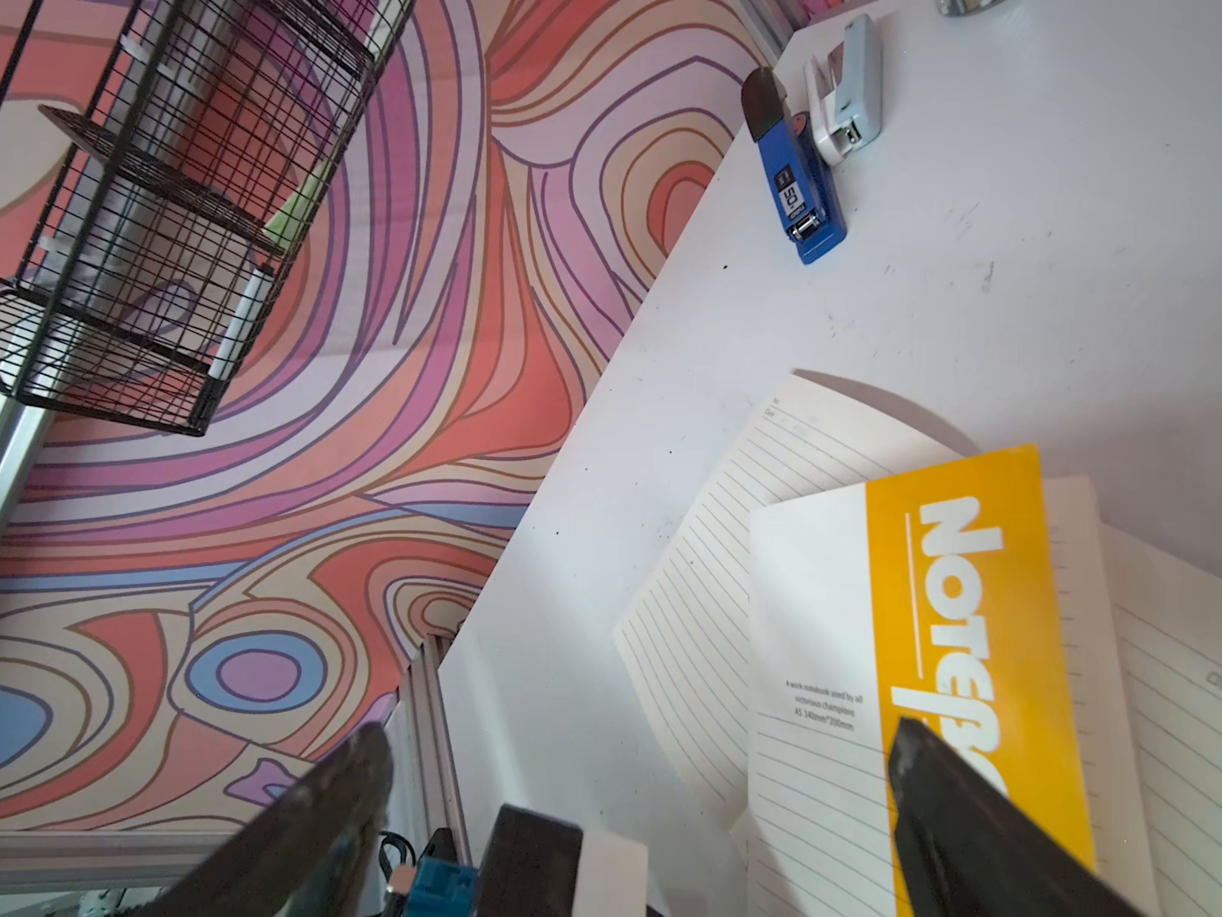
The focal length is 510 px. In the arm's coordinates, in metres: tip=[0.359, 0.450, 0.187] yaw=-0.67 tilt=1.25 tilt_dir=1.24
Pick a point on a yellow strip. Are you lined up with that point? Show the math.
Yellow strip: pixel (966, 604)
Where the gripper would land if lowered straight down: (964, 814)
Offset right in the image: about 0.031 m
Offset up in the image: about 0.058 m
Image right, in the arm's axes = (cos(yaw), sin(yaw)) = (cos(-0.67), sin(-0.67)) = (0.784, -0.621)
Image up, in the arm's axes = (-sin(yaw), cos(yaw)) = (0.621, 0.784)
Move = offset right * image right + offset up * image up = 0.031 * (0.784, -0.621) + 0.058 * (0.621, 0.784) = (0.060, 0.026) m
New position = tip + move = (0.359, 0.450) + (0.060, 0.026) = (0.419, 0.476) m
Length of the move = sqrt(0.060^2 + 0.026^2) = 0.065 m
Lined up (within 0.02 m)? 0.065 >= 0.02, so no
